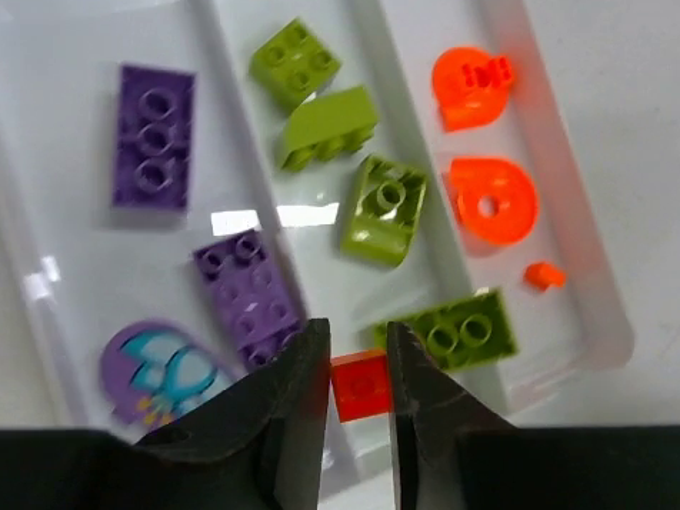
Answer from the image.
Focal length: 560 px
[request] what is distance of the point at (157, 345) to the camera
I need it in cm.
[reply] Around 22.8 cm
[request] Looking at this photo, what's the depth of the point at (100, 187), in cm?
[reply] Around 26.2 cm
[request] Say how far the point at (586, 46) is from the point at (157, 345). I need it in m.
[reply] Around 0.309 m
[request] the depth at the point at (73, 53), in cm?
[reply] Around 26.7 cm
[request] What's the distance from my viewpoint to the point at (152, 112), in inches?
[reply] Around 9.8 in
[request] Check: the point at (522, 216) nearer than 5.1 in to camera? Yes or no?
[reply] No
